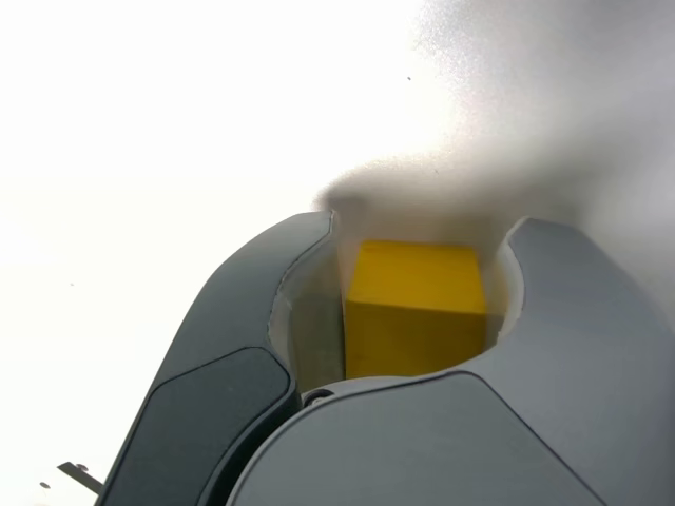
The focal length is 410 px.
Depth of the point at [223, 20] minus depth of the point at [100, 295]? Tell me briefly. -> -76 mm, approximately.
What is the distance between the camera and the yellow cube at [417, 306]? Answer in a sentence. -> The yellow cube at [417, 306] sits about 117 mm away.
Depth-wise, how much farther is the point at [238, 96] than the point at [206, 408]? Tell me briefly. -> 67 mm farther.
